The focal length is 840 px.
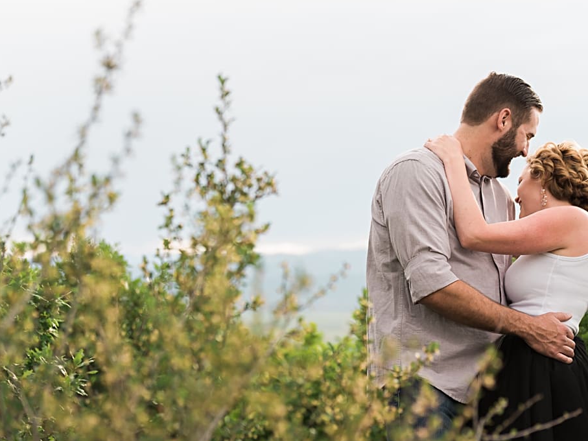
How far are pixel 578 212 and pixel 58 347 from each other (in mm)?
2319

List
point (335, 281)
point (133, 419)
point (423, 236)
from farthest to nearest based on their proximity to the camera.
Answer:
1. point (423, 236)
2. point (335, 281)
3. point (133, 419)

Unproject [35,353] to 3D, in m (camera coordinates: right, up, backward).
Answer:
(-1.05, -0.54, -3.44)

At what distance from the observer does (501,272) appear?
11.6ft

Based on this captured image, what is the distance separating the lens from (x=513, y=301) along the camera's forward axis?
3478 mm

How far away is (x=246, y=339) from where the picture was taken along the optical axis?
164 cm

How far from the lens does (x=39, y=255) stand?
1.97m

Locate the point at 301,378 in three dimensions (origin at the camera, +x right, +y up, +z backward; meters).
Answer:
(0.02, -0.38, -2.00)

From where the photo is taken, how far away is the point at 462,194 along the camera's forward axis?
327cm

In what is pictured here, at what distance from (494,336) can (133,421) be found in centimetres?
220

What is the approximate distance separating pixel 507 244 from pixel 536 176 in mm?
449

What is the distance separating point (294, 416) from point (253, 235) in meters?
0.46

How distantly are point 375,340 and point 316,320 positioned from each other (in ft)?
0.83

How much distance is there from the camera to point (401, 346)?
10.7 feet

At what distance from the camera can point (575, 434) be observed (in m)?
3.29

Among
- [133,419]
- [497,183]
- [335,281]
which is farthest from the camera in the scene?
[497,183]

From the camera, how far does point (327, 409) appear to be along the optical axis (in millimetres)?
2036

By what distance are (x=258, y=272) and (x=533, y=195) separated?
199 cm

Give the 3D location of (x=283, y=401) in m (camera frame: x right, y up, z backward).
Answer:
(-0.02, -0.38, -1.74)

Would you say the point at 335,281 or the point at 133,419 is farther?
the point at 335,281

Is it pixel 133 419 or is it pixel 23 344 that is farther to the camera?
pixel 23 344

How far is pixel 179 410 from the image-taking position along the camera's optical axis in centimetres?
170

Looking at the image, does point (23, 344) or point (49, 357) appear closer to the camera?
point (23, 344)
